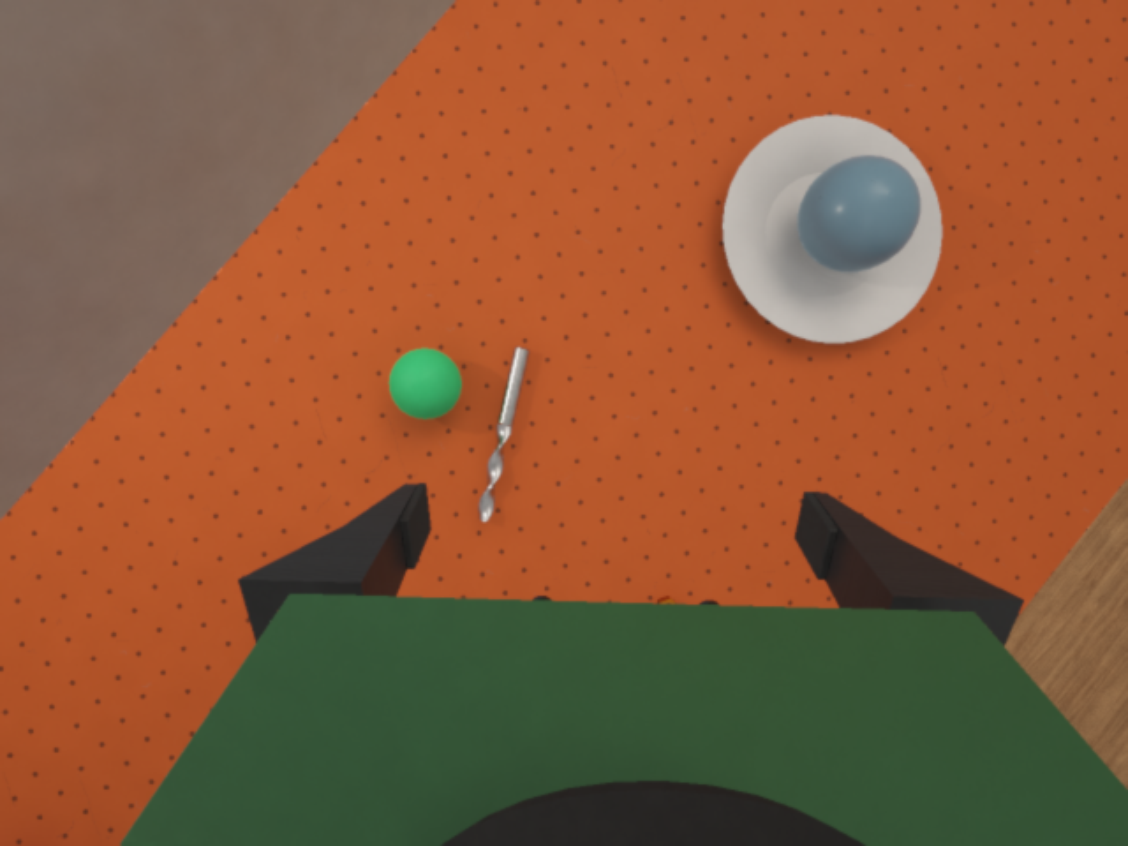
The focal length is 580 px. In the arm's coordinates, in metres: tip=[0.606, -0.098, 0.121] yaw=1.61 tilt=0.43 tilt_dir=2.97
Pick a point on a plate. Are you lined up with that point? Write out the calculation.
Plate: at (779, 252)
Spot straight below the gripper: (564, 458)
Gap right in the image ≈ 0.141 m
Gap up in the image ≈ 0.139 m
Image right, in the arm's axes = (cos(yaw), sin(yaw)) = (cos(1.61), sin(1.61)) = (-0.039, 0.999)
Image up, in the arm's axes = (-sin(yaw), cos(yaw)) = (-0.999, -0.039)
Move = gap right × image right + gap up × image up = 0.141 × (-0.039, 0.999) + 0.139 × (-0.999, -0.039) = (-0.144, 0.135) m
Goal = tip + move = (0.606, -0.098) + (-0.144, 0.135) = (0.462, 0.037) m
Length of the move = √((-0.144)² + 0.135²) = 0.197 m
Lined up (within 0.02 m)? 0.197 ≥ 0.02, so no
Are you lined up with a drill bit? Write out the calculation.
Drill bit: at (503, 429)
Spot straight below the gripper: (564, 458)
Gap right in the image ≈ -0.039 m
Gap up in the image ≈ 0.019 m
Image right, in the arm's axes = (cos(yaw), sin(yaw)) = (cos(1.61), sin(1.61)) = (-0.039, 0.999)
Image up, in the arm's axes = (-sin(yaw), cos(yaw)) = (-0.999, -0.039)
Move = gap right × image right + gap up × image up = -0.039 × (-0.039, 0.999) + 0.019 × (-0.999, -0.039) = (-0.017, -0.040) m
Goal = tip + move = (0.606, -0.098) + (-0.017, -0.040) = (0.589, -0.138) m
Length of the move = √((-0.017)² + (-0.040)²) = 0.043 m
Lined up (within 0.02 m)? 0.043 ≥ 0.02, so no
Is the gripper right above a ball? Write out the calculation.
Ball: at (425, 383)
Spot straight below the gripper: (564, 458)
Gap right in the image ≈ -0.082 m
Gap up in the image ≈ 0.044 m
Image right, in the arm's axes = (cos(yaw), sin(yaw)) = (cos(1.61), sin(1.61)) = (-0.039, 0.999)
Image up, in the arm's axes = (-sin(yaw), cos(yaw)) = (-0.999, -0.039)
Move = gap right × image right + gap up × image up = -0.082 × (-0.039, 0.999) + 0.044 × (-0.999, -0.039) = (-0.041, -0.084) m
Goal = tip + move = (0.606, -0.098) + (-0.041, -0.084) = (0.565, -0.182) m
Length of the move = √((-0.041)² + (-0.084)²) = 0.093 m
Lined up (within 0.02 m)? 0.093 ≥ 0.02, so no
